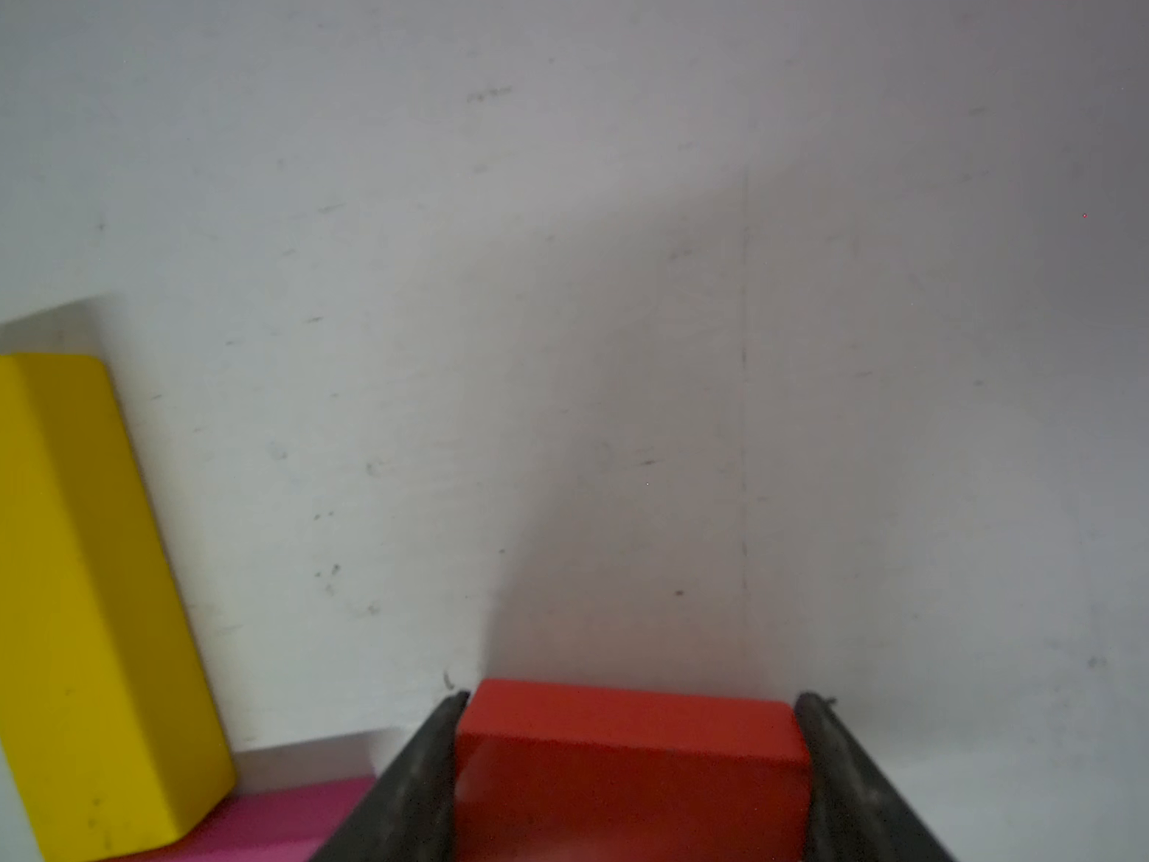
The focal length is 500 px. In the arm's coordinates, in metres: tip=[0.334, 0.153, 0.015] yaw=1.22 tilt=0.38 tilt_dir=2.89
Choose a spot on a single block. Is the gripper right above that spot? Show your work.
Single block: pixel (631, 764)
Going straight down, the gripper lands at: (644, 726)
Gap right in the picture: about -0.002 m
Gap up in the picture: about 0.002 m
Picture right, in the arm's axes = (cos(yaw), sin(yaw)) = (cos(1.22), sin(1.22)) = (0.344, 0.939)
Picture up, in the arm's axes = (-sin(yaw), cos(yaw)) = (-0.939, 0.344)
Move = gap right * picture right + gap up * picture up = -0.002 * (0.344, 0.939) + 0.002 * (-0.939, 0.344) = (-0.003, -0.001) m
Target = tip + move = (0.334, 0.153) + (-0.003, -0.001) = (0.331, 0.152) m
Length of the move = sqrt((-0.003)^2 + (-0.001)^2) = 0.003 m
Lined up (within 0.02 m)? 0.003 < 0.02, so yes
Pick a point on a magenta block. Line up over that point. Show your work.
Magenta block: pixel (255, 830)
Going straight down, the gripper lands at: (644, 726)
Gap right in the picture: about -0.077 m
Gap up in the picture: about -0.023 m
Picture right, in the arm's axes = (cos(yaw), sin(yaw)) = (cos(1.22), sin(1.22)) = (0.344, 0.939)
Picture up, in the arm's axes = (-sin(yaw), cos(yaw)) = (-0.939, 0.344)
Move = gap right * picture right + gap up * picture up = -0.077 * (0.344, 0.939) + (-0.023) * (-0.939, 0.344) = (-0.005, -0.080) m
Target = tip + move = (0.334, 0.153) + (-0.005, -0.080) = (0.329, 0.073) m
Length of the move = sqrt((-0.005)^2 + (-0.080)^2) = 0.080 m
Lined up already (within 0.02 m)? 0.080 >= 0.02, so no
